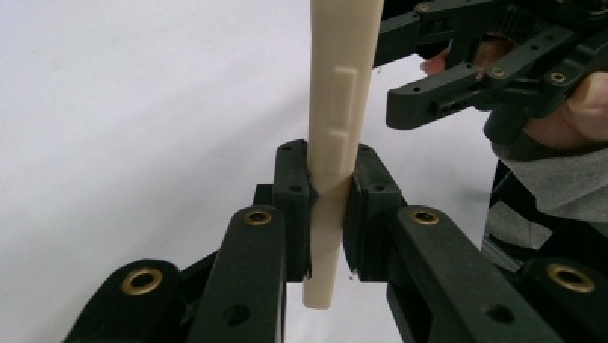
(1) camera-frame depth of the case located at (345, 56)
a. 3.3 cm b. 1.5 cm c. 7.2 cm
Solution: c.
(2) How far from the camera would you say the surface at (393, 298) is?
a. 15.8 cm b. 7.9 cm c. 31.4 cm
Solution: b.
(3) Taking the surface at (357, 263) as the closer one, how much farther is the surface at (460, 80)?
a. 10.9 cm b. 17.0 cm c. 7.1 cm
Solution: c.
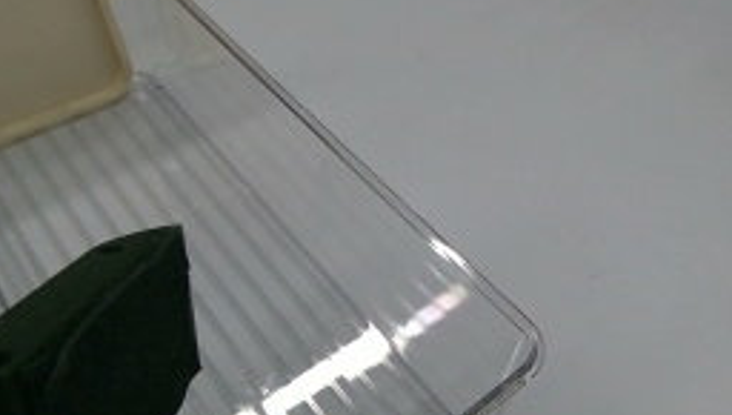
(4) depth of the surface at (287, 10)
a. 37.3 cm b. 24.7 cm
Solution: a.
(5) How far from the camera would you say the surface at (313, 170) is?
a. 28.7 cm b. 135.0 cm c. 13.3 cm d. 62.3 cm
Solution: a.
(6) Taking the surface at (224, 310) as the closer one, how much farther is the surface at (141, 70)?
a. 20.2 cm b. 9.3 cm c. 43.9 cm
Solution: b.
